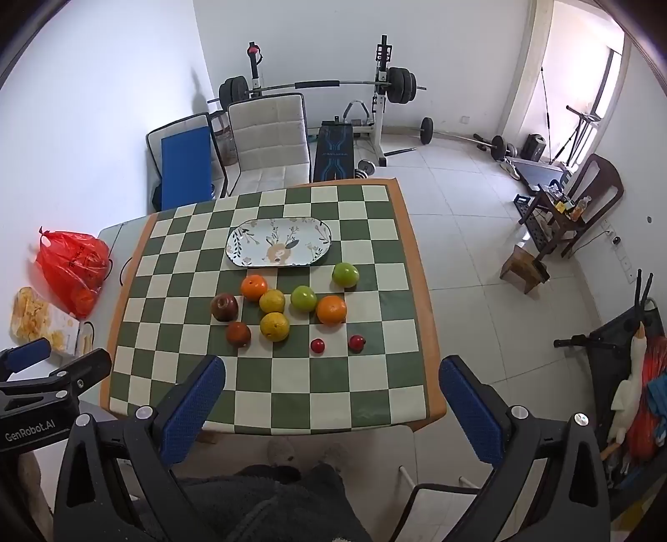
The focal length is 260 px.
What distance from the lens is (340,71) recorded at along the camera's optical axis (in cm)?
165.2

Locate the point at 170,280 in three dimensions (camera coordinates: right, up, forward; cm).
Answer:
(-44.9, 0.7, 62.0)

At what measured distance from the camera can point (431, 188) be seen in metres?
1.834

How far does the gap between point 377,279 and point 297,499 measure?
49.1cm

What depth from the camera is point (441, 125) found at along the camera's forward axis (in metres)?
2.159

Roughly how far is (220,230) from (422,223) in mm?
1365

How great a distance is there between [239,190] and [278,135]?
0.361 meters

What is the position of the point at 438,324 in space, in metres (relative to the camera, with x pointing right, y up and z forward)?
(0.577, -0.223, 1.291)

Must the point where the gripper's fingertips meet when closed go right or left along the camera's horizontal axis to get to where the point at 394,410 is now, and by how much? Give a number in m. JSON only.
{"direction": "right", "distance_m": 0.127}

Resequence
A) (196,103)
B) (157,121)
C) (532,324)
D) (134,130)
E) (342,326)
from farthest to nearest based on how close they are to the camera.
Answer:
1. (196,103)
2. (532,324)
3. (157,121)
4. (134,130)
5. (342,326)

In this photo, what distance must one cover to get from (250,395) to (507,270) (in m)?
1.577

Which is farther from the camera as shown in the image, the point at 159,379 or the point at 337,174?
the point at 337,174

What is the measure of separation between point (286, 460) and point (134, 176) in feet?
5.113

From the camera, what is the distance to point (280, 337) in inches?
19.88

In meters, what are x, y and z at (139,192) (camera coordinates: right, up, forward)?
(-1.017, 0.479, 1.022)

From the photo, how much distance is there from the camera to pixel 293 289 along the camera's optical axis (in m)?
0.600

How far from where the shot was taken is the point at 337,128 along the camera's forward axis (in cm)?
190.1

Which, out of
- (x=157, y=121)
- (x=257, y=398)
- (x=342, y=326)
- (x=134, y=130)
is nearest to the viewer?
(x=257, y=398)

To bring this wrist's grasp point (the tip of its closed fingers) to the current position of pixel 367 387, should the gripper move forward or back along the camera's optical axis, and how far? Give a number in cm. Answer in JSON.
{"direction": "forward", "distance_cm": 35.7}

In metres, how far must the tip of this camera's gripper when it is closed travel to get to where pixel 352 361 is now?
0.407

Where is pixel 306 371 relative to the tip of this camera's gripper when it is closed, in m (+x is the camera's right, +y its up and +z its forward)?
(-0.052, -0.144, 0.376)

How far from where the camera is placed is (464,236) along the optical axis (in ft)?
5.226

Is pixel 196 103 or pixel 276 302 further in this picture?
pixel 196 103

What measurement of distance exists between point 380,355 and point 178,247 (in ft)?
2.105

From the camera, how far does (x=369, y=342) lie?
0.533 m

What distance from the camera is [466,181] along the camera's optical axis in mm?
1905

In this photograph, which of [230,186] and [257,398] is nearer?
[257,398]
